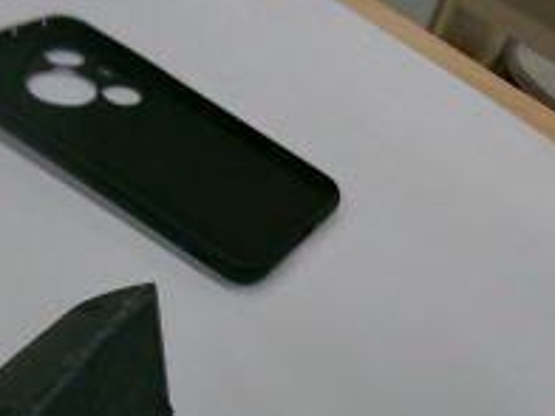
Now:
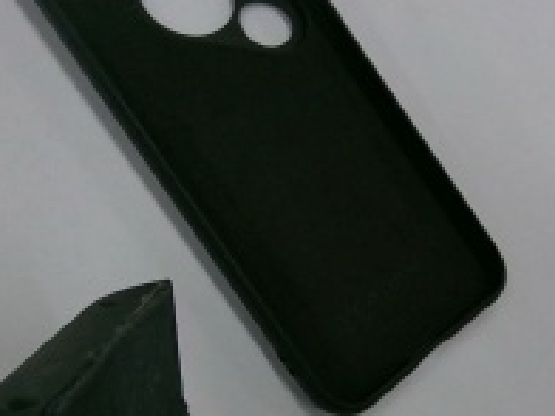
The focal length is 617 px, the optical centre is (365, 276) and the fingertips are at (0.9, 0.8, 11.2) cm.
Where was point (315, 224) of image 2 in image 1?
[194, 186]
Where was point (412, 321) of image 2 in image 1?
[281, 227]
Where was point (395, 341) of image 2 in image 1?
[273, 239]
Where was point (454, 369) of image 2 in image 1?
[321, 258]
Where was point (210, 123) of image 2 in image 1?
[101, 146]
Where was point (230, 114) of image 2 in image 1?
[113, 140]
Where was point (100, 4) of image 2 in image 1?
[5, 94]
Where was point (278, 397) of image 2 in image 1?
[203, 282]
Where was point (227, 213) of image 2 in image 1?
[130, 189]
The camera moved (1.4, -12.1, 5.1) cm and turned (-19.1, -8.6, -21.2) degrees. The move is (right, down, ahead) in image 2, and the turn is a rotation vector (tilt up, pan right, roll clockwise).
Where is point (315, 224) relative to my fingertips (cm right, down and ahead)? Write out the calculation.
In image 1: (194, 186)
Lens distortion: small
Corrected for the turn = (194, 186) rotated by (19.1, 8.6, 21.2) degrees = (362, -81)
Shift in y = -81 − 224 = -305 px
Pixels from centre = -81 − 276 = -357 px
Depth = (focal length × move down − pixels from centre × move ahead) / shift = (617 × (-12.1) − (-357) × 5.1) / (-305) = (-7465.7 − (-1820.7)) / (-305) = -5645 / (-305) = 18.5 cm
Right of the camera = (x − centre x) × depth / focal length = (315 − 365) × 18.5 / 617 = -1.5 cm
Down from the camera = (y − centre y) × depth / focal length = (224 − 276) × 18.5 / 617 = -1.6 cm
From the fingertips = (right, down, depth) − fingertips = (-1.5, -1.6, 18.5) − (0.9, 0.8, 11.2) = (-2.4, -2.4, 7.3) cm
Would closing now pinch that exact spot? no
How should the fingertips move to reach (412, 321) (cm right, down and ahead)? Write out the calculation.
In image 1: (281, 227)
Lens distortion: small
Corrected for the turn = (281, 227) rotated by (19.1, 8.6, 21.2) degrees = (435, -1)
Shift in y = -1 − 321 = -322 px
Pixels from centre = -1 − 276 = -277 px
Depth = (focal length × move down − pixels from centre × move ahead) / shift = (617 × (-12.1) − (-277) × 5.1) / (-322) = (-7465.7 − (-1412.7)) / (-322) = -6053 / (-322) = 18.8 cm
Right of the camera = (x − centre x) × depth / focal length = (412 − 365) × 18.8 / 617 = 1.4 cm
Down from the camera = (y − centre y) × depth / focal length = (321 − 276) × 18.8 / 617 = 1.4 cm
From the fingertips = (right, down, depth) − fingertips = (1.4, 1.4, 18.8) − (0.9, 0.8, 11.2) = (0.5, 0.6, 7.6) cm
Would closing now pinch that exact spot? no
